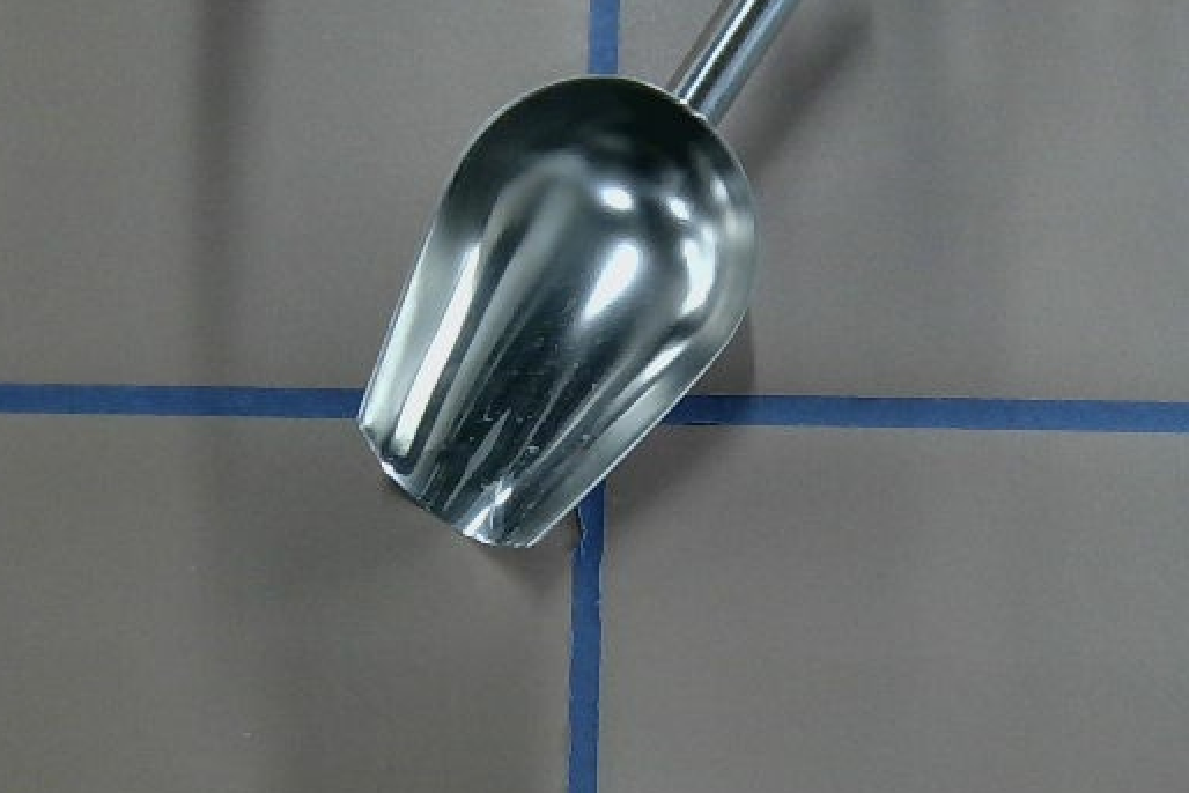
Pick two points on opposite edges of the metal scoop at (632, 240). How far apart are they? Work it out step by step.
Actual size ≈ 9.6 cm
Opposite edges: (458, 167), (750, 290)
Size in pixels = √((750 - 458)² + (290 - 167)²) = 317 px
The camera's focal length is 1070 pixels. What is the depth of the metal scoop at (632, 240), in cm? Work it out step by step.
Depth = focal length × actual size / size in pixels = 1070 × 9.6 / 317 = 32.4 cm
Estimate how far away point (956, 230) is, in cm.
35.2
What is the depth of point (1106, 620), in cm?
34.7
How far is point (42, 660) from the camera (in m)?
0.360
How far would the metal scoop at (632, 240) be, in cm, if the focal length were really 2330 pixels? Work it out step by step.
Depth = focal length × actual size / size in pixels = 2330 × 9.6 / 317 = 70.6 cm
